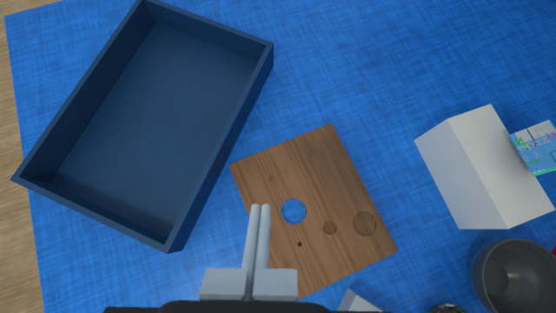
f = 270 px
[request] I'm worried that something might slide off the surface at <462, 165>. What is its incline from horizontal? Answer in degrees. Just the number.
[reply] 90
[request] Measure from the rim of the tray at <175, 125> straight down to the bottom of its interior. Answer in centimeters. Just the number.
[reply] 4.7
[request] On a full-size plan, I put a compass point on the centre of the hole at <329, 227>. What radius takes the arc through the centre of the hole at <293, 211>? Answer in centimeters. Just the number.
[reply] 5.3
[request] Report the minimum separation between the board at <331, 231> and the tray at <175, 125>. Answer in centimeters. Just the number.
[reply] 0.7
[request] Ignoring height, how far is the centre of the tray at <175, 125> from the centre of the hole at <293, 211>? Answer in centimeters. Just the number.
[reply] 23.3
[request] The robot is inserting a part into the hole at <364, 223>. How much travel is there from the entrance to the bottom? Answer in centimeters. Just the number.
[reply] 0.6
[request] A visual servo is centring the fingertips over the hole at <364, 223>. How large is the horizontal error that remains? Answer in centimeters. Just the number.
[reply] 13.0
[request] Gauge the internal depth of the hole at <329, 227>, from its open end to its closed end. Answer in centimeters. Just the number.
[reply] 0.6
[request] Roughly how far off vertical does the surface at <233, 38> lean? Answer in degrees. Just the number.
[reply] 0
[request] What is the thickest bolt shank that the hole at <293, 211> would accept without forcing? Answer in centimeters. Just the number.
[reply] 3.5
